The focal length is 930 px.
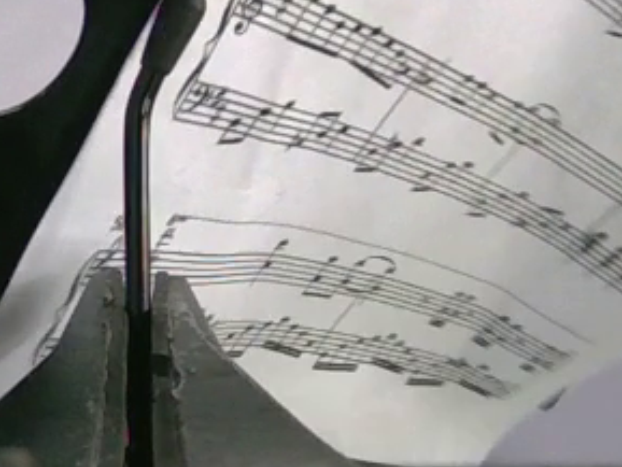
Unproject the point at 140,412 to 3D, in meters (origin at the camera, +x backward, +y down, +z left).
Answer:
(-0.092, 0.018, 0.017)

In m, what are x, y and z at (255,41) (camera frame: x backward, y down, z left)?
(-0.148, -0.031, 0.009)

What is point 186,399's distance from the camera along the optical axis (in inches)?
3.65

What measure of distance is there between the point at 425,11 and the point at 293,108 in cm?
2.9

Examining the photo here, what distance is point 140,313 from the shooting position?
0.12 meters

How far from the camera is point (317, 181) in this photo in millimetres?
180

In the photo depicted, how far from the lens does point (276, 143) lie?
167 millimetres

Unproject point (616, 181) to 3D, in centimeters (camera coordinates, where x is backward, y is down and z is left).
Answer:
(-22.9, -1.2, -6.9)

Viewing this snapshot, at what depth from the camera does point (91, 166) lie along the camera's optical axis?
0.458ft

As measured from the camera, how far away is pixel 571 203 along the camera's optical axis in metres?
0.23

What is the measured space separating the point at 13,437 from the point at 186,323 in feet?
0.13

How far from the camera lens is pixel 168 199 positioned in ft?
0.52

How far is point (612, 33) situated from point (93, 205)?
11.3cm

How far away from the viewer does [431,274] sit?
221mm

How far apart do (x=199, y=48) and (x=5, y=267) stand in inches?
1.81

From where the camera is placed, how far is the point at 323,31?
0.16 metres
